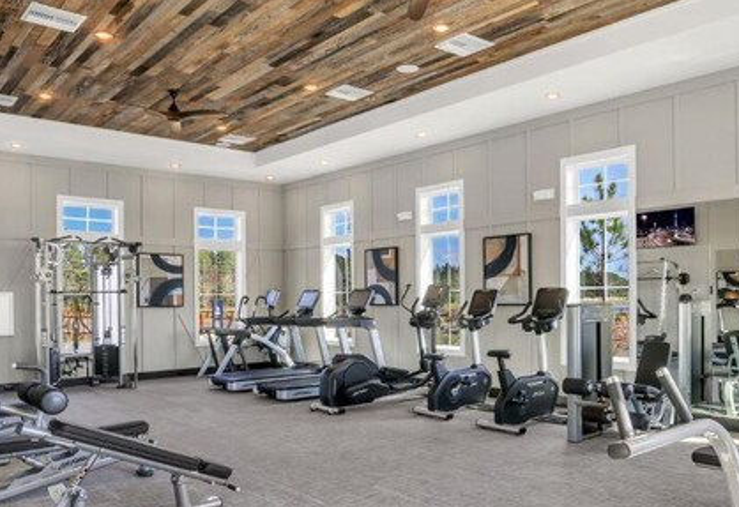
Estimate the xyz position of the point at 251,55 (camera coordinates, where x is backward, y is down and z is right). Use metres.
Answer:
(-6.88, -1.95, -1.14)

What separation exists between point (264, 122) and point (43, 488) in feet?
19.7

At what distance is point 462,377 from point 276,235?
6.49 meters

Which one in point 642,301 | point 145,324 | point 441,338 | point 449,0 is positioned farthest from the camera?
point 145,324

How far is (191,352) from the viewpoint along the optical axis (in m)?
11.5

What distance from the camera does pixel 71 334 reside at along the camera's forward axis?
1051 cm

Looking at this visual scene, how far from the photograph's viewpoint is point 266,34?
6.33 metres

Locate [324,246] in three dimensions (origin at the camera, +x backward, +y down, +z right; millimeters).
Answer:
(-11640, -108, -756)

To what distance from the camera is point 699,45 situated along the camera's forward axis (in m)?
5.52

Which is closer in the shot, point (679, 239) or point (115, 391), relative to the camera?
point (679, 239)

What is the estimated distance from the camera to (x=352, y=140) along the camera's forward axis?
30.4 ft

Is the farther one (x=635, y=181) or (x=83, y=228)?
(x=83, y=228)

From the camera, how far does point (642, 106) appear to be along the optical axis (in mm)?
6773

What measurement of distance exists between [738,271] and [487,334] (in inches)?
133

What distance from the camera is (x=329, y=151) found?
9.92 m

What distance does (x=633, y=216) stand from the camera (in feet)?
22.2

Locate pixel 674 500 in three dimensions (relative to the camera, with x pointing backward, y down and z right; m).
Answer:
(-3.79, 1.52, 1.87)

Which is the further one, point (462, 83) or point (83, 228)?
point (83, 228)

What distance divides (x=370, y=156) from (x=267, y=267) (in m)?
3.39

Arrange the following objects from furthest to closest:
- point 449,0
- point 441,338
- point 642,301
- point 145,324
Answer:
point 145,324 > point 441,338 > point 642,301 > point 449,0

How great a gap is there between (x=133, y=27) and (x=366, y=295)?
3.86 meters

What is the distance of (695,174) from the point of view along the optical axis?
6269 mm

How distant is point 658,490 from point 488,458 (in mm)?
1379
